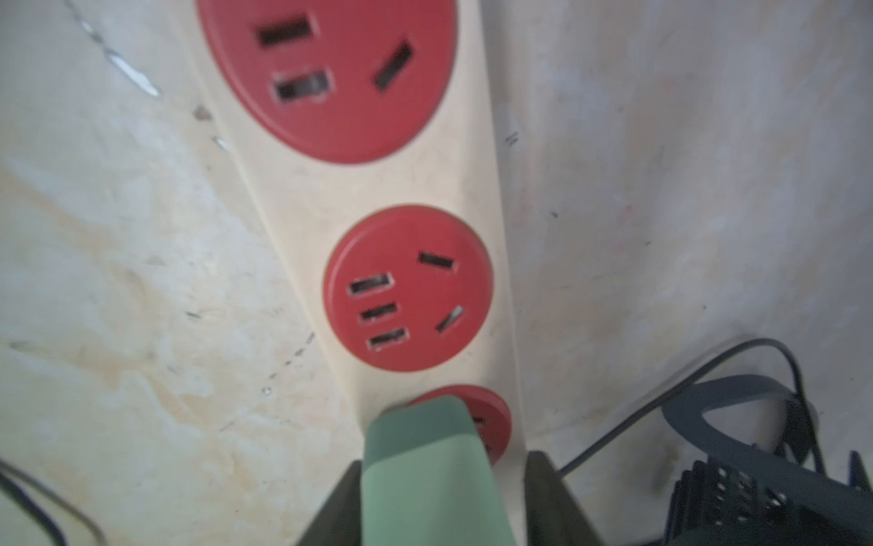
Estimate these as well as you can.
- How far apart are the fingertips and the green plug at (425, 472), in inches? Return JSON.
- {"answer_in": 1.3}
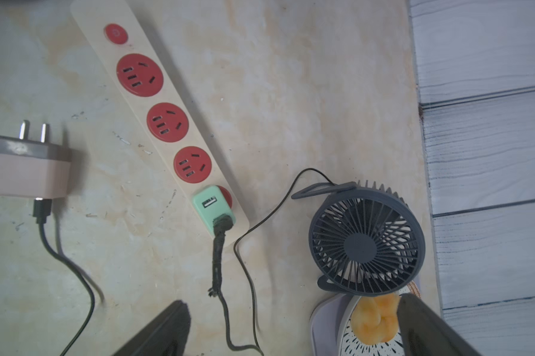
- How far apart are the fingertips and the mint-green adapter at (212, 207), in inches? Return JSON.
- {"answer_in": 4.4}
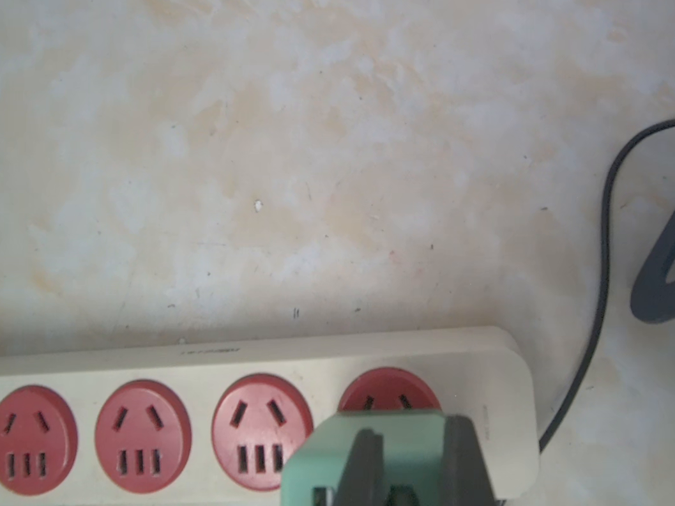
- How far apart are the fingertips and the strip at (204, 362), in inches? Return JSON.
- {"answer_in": 3.2}
